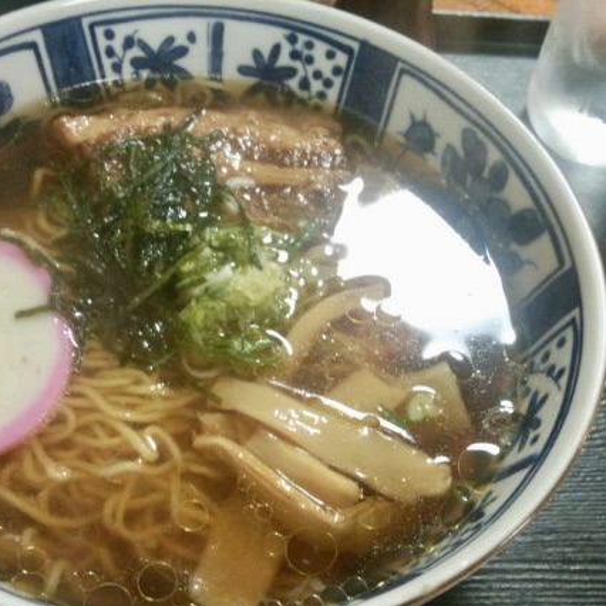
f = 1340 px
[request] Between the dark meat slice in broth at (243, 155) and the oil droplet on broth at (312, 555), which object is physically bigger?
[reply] the dark meat slice in broth
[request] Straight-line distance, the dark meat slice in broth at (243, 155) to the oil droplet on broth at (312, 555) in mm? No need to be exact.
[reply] ~107 millimeters
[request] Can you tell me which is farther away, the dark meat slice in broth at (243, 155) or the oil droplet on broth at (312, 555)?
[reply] the dark meat slice in broth
